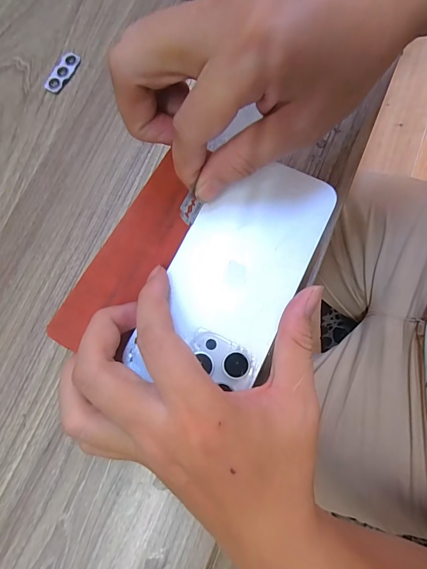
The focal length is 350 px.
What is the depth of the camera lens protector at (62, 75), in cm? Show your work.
Opposite edges: (76, 53), (48, 92)
Real size: about 4.2 cm
Size in pixels = sqrt((76 - 48)^2 + (92 - 53)^2) = 48 px
Depth = focal length * real size / size in pixels = 350 * 4.2 / 48 = 30.6 cm
